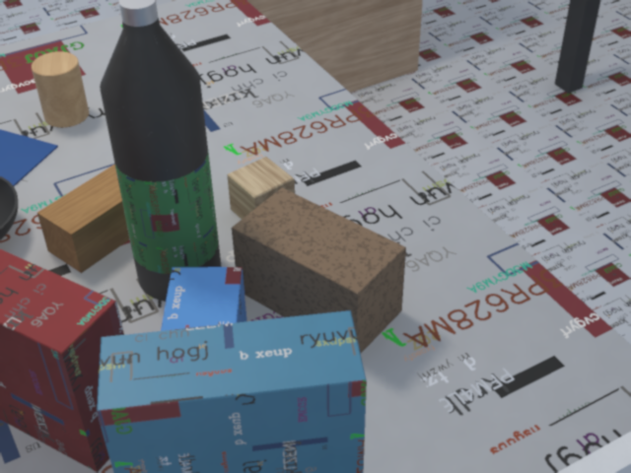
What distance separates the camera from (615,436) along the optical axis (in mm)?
793

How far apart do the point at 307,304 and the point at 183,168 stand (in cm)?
17.4

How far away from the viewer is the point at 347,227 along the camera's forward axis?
873 mm

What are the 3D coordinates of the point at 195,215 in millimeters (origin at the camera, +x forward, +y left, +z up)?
(862, 114, 20)

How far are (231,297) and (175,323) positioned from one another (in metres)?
0.06

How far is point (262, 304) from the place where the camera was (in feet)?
3.00

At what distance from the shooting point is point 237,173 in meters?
0.99

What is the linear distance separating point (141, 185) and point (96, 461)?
0.804 ft

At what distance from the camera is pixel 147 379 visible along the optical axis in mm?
574

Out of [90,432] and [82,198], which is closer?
[90,432]

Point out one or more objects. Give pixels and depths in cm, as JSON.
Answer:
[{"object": "bottle", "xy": [160, 150], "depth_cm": 79.8}, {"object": "cylinder", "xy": [60, 89], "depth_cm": 112.2}]

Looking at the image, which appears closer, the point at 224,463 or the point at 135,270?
the point at 224,463

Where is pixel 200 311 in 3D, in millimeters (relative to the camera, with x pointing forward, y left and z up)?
(807, 102, -67)

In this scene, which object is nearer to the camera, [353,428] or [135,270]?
[353,428]

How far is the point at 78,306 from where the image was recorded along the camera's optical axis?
27.80 inches

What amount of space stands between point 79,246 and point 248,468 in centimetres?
40.5

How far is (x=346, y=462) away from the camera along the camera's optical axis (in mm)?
627

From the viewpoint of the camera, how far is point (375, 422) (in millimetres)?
808
